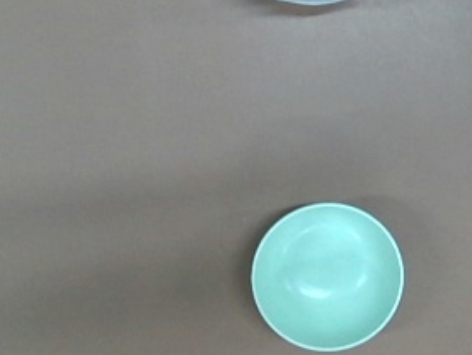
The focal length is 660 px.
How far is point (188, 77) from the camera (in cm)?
61.1
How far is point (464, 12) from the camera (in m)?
0.608
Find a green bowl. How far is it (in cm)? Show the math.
Position in the image: (329, 263)
Endpoints: (253, 277), (402, 277)
Span in the image = 402 - 253 = 149 px
Physical span: about 13.5 cm
Distance from the camera = focal length * physical span / span in the image = 660 * 13.5 / 149 = 59.8 cm
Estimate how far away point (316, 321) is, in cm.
60.8
